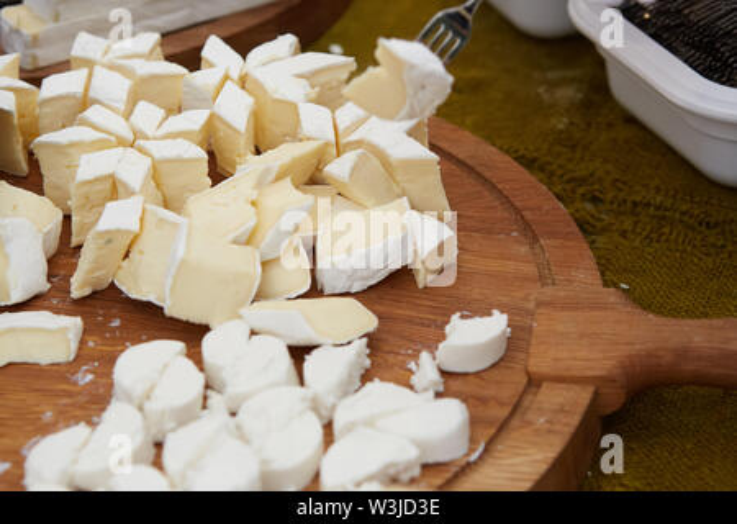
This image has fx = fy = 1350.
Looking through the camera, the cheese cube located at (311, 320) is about 47.7 cm away.
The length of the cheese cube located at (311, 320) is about 4.8 cm.
